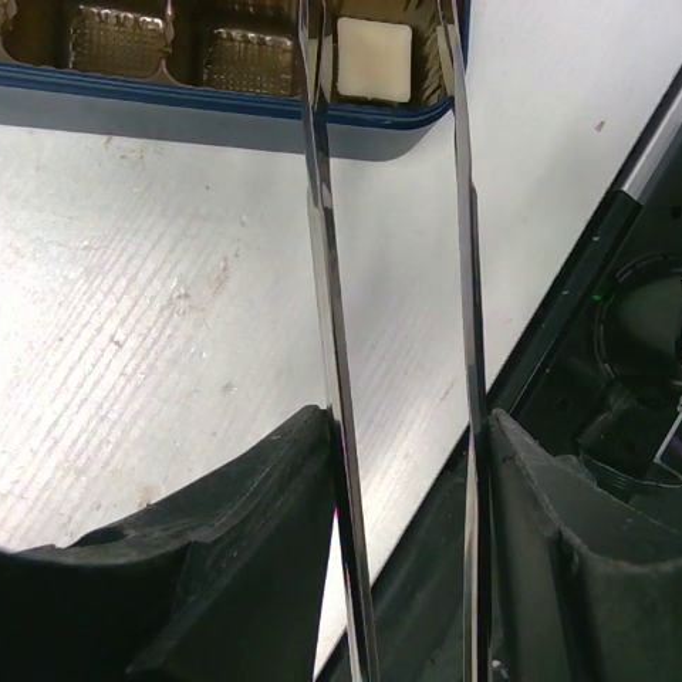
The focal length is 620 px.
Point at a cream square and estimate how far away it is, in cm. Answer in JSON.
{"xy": [374, 43], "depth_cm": 22.5}
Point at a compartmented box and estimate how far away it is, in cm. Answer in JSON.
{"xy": [198, 56], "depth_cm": 22.5}
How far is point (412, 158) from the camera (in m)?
0.253
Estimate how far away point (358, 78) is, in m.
0.226
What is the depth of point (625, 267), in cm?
26.9
